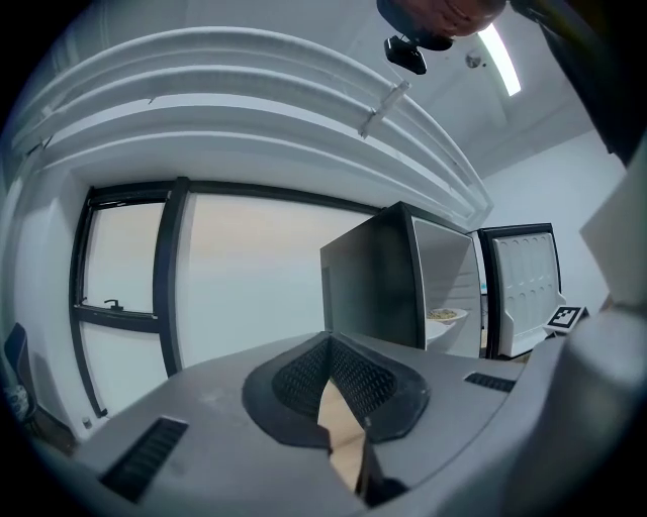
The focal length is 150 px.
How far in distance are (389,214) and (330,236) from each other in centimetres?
87.9

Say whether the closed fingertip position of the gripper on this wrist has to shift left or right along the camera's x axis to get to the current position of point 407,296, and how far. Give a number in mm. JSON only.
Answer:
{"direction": "right", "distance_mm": 116}

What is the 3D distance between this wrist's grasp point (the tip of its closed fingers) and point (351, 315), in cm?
25.4

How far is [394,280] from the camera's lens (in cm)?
23.7

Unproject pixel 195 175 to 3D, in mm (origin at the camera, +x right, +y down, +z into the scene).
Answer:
(-811, -516, 708)

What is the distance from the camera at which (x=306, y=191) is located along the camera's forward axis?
106.6 centimetres

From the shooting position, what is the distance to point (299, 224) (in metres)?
1.043

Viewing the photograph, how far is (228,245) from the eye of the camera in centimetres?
82.9

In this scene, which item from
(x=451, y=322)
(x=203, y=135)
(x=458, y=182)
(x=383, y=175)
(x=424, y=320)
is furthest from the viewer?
(x=458, y=182)

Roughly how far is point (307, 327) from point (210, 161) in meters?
1.150

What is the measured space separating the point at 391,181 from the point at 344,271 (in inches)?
43.98

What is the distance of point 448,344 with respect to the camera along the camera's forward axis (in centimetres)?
42.4

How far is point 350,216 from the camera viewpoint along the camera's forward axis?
4.077ft

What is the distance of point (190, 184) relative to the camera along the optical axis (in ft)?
2.414

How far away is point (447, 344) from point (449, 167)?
148.7 cm

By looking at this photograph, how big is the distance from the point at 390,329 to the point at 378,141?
1163mm

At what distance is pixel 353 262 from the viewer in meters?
0.345

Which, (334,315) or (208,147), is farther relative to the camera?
(208,147)

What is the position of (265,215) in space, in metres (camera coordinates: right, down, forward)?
(-0.404, -0.282, 0.955)

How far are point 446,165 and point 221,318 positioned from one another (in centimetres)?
206.8

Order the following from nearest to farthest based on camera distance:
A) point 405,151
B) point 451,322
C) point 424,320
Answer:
1. point 424,320
2. point 451,322
3. point 405,151

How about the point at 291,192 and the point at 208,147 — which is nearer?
the point at 208,147

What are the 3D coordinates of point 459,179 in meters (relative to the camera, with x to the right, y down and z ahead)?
(1.400, -0.832, 1.199)

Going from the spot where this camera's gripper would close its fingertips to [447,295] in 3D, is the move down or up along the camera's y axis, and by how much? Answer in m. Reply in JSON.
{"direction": "down", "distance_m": 0.081}

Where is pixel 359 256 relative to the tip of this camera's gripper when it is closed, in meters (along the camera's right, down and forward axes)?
(0.063, -0.056, 0.214)

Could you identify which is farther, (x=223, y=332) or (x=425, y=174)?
(x=425, y=174)

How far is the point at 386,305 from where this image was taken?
0.822 feet
